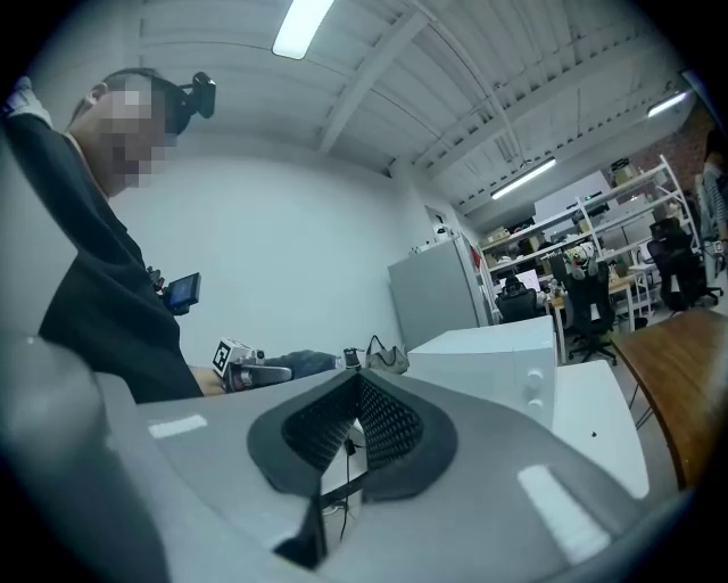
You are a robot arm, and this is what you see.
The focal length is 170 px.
Need depth of the point at 400,189 from the camera. Report lengths in feet. Answer in JSON. Answer: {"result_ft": 5.9}
What's the as-the-crow-flies distance from the point at 511,286 to the point at 375,215 (feet)? Answer in JSON. Answer: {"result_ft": 5.7}
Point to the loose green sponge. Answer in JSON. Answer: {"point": null}
Find the microwave. Give the pixel, then the depth in feet. Answer in JSON. Answer: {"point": [499, 354], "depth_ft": 1.1}
